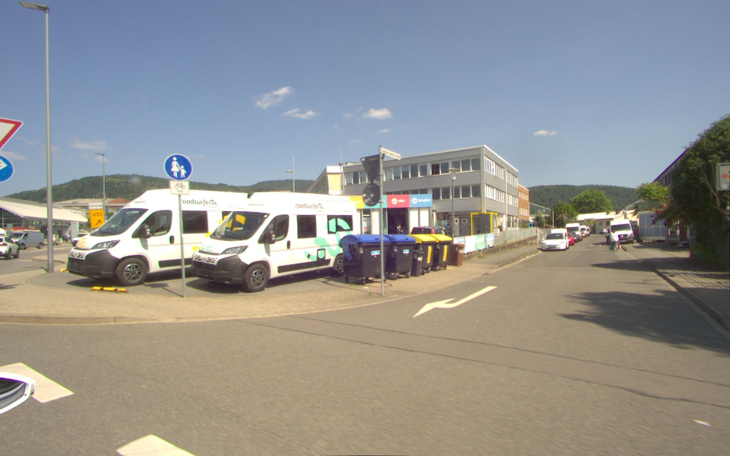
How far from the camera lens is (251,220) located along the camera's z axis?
11694 millimetres

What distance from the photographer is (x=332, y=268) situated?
12.4m

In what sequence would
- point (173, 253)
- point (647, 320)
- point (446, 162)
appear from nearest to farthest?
point (647, 320)
point (173, 253)
point (446, 162)

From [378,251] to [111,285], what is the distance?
7.35 meters

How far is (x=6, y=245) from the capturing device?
83.8 ft

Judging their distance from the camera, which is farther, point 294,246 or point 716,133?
point 716,133

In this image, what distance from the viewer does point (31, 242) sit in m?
42.9

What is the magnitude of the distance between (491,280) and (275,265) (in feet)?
24.4

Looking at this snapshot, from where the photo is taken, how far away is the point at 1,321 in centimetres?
665

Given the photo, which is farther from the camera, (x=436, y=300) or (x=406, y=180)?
(x=406, y=180)

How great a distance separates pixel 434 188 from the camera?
5094 cm

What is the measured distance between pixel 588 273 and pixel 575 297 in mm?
6177

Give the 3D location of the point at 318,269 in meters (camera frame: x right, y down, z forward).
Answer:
(-1.48, 1.06, 11.77)

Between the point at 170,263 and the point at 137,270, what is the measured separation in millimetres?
860

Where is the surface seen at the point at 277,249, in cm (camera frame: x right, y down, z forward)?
(-242, 39, 1023)

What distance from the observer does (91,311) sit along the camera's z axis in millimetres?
7014

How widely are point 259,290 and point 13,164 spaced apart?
19.6ft

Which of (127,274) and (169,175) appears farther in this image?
(127,274)

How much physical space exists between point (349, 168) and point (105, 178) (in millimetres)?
31924

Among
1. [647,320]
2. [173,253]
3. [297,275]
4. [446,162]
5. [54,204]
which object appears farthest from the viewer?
[446,162]

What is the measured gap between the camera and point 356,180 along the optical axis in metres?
65.8

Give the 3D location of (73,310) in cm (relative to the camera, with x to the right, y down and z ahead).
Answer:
(-551, 137, 705)

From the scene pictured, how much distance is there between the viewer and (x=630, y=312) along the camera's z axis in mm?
7393
